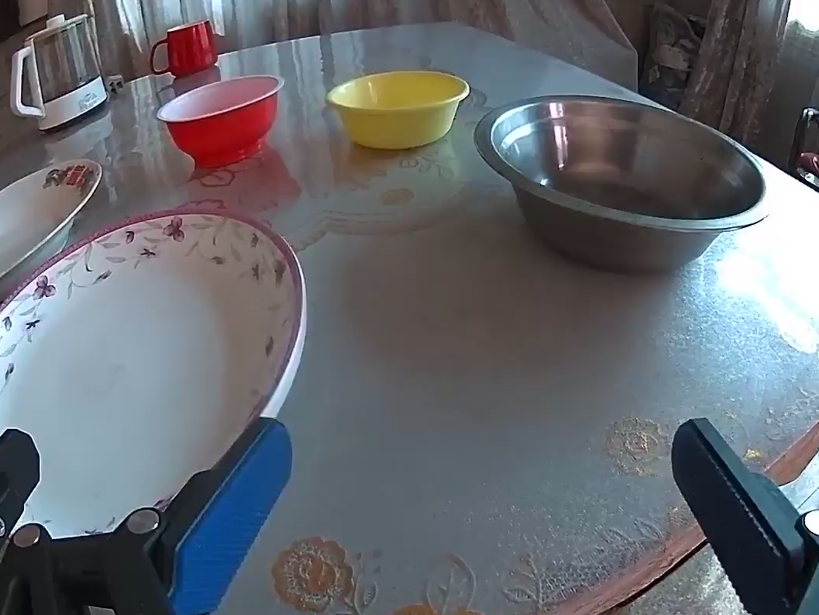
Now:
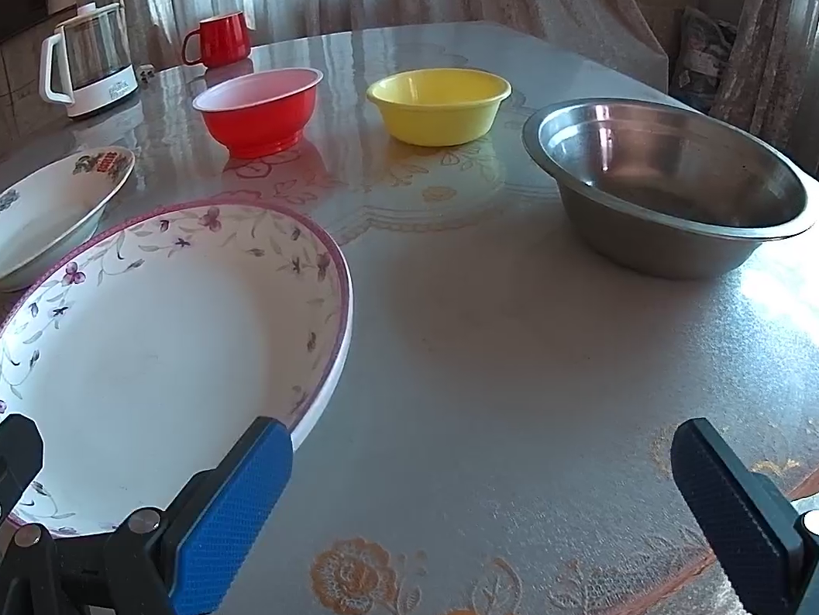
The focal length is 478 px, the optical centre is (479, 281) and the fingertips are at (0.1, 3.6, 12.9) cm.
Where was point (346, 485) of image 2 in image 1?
[304, 485]
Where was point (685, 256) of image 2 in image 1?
[640, 250]
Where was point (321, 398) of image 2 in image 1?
[274, 401]
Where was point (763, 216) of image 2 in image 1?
[722, 207]
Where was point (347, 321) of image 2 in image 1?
[300, 325]
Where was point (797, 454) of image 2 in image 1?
[757, 444]
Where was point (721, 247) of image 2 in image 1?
[677, 239]
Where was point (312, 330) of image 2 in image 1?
[270, 335]
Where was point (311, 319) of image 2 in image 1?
[270, 325]
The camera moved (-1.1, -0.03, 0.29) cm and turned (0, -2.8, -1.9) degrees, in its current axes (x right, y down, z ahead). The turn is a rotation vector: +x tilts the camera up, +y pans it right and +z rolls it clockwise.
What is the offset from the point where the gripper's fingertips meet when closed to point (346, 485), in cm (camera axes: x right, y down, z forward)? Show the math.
Same point in image 1: (304, 485)
Lens distortion: too large to triangulate
Depth: about 15.1 cm
Right of the camera: about -4.6 cm
Down from the camera: about 7.1 cm
From the fingertips = (right, down, depth) - fingertips = (-4.6, 7.1, 15.1) - (0.1, 3.6, 12.9) = (-4.7, 3.5, 2.2) cm
If I closed now, would that point be between the fingertips? no
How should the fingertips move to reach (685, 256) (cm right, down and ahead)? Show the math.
Same point in image 1: (640, 250)
Lens distortion: too large to triangulate
Depth: about 21.5 cm
Right of the camera: about 9.9 cm
Down from the camera: about -1.2 cm
From the fingertips = (right, down, depth) - fingertips = (9.9, -1.2, 21.5) - (0.1, 3.6, 12.9) = (9.8, -4.8, 8.6) cm
If I closed now, would that point be between the fingertips? no
